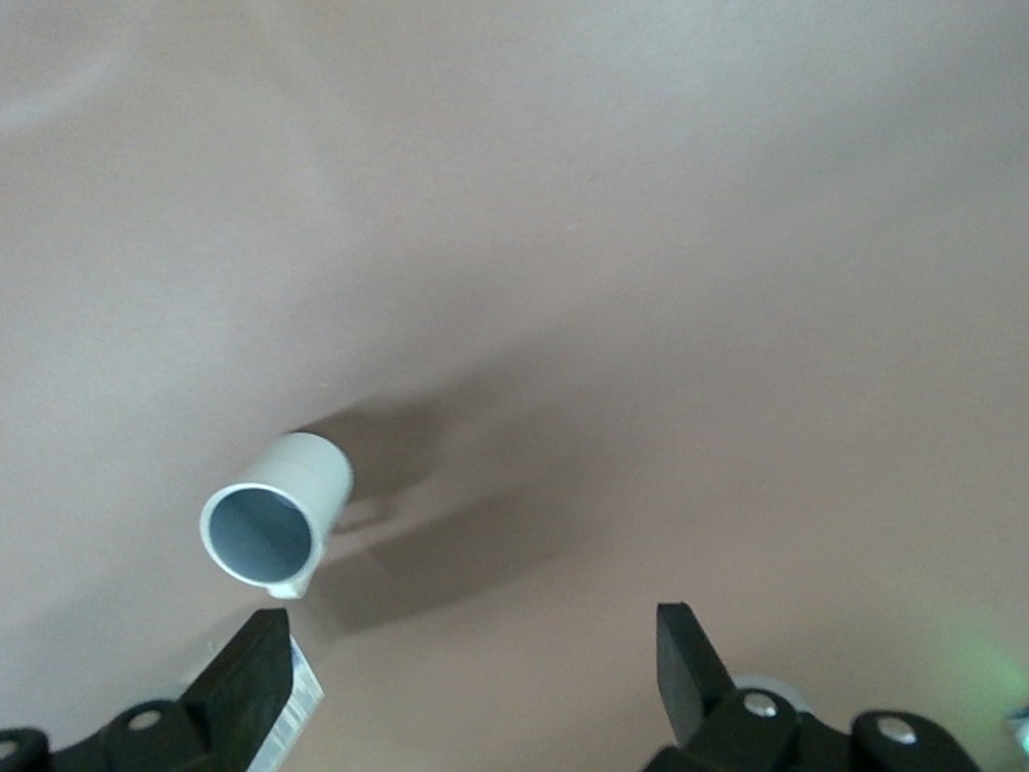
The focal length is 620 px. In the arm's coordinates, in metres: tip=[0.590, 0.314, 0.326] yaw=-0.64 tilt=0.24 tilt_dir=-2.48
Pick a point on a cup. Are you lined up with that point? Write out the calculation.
Cup: pixel (266, 526)
Where the gripper would land: (526, 319)
Offset right in the picture ≈ -0.187 m
Offset up in the picture ≈ -0.133 m
Picture right, in the arm's axes = (cos(yaw), sin(yaw)) = (cos(-0.64), sin(-0.64)) = (0.802, -0.597)
Picture up, in the arm's axes = (-sin(yaw), cos(yaw)) = (0.597, 0.802)
Move = offset right * picture right + offset up * picture up = -0.187 * (0.802, -0.597) + (-0.133) * (0.597, 0.802) = (-0.229, 0.005) m
Goal = tip + move = (0.590, 0.314) + (-0.229, 0.005) = (0.361, 0.319) m
Distance to move = sqrt((-0.229)^2 + 0.005^2) = 0.229 m
Lined up (within 0.02 m)? 0.229 >= 0.02, so no
